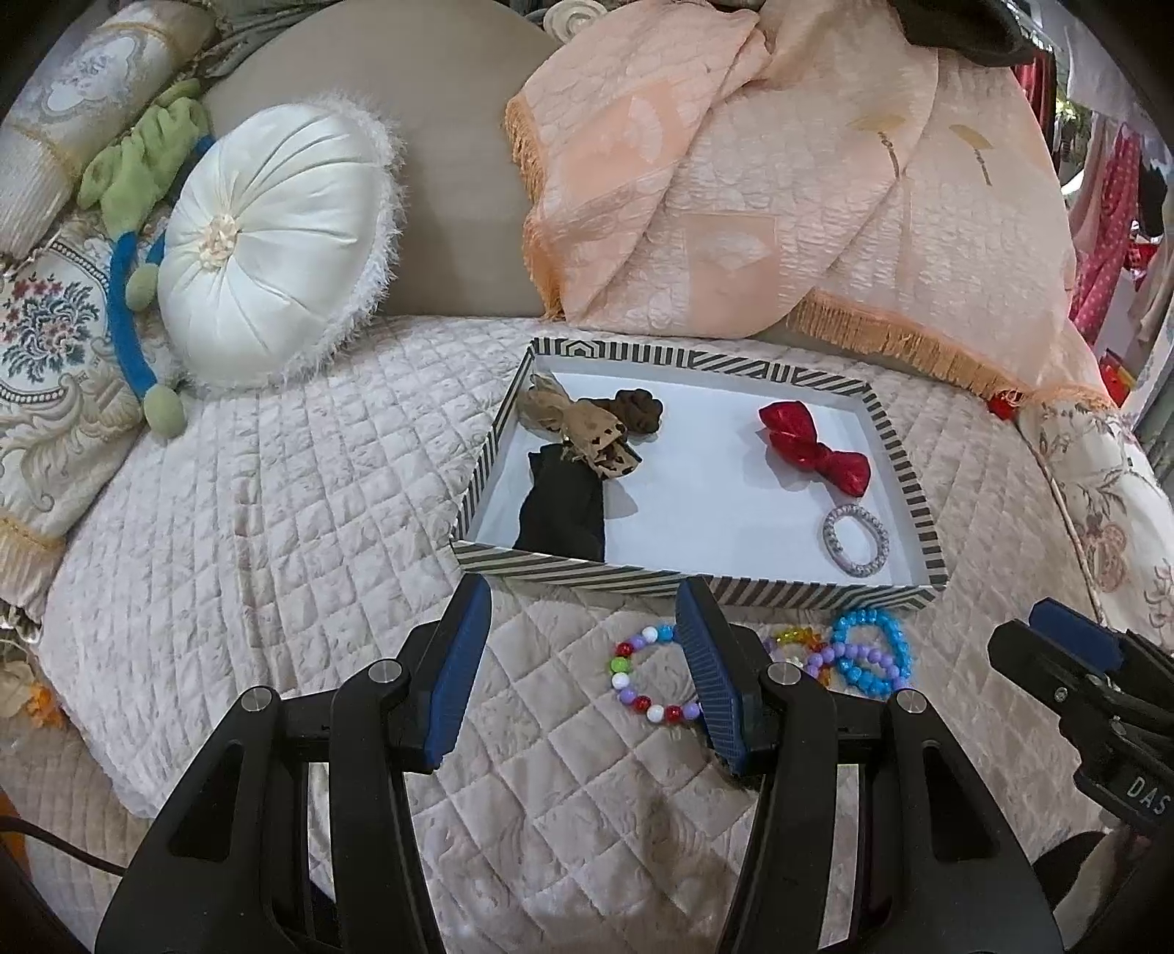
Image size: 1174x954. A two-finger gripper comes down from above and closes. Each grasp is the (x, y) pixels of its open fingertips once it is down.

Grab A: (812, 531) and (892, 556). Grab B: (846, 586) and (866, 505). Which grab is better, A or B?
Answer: A

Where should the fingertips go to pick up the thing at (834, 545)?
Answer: [[815, 509], [894, 573]]

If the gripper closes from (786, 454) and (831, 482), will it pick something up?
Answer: No

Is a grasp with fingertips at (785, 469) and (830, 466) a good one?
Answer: No

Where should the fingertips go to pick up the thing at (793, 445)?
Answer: [[836, 443], [854, 520]]

